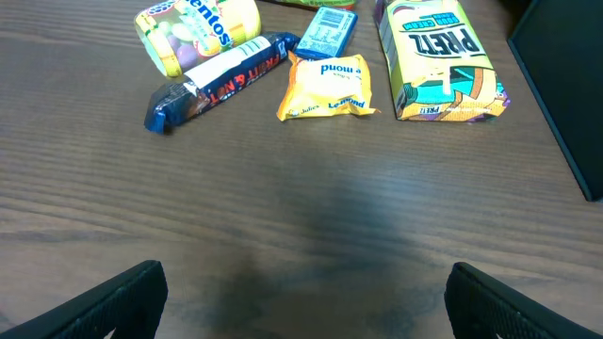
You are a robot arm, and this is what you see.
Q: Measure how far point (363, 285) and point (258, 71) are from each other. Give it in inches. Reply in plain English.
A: roughly 7.4 in
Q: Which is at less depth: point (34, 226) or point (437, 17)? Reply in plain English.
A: The closer one is point (34, 226).
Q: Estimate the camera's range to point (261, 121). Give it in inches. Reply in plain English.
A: Roughly 9.8 in from the viewpoint.
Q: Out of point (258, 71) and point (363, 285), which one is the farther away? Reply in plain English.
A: Point (258, 71) is further.
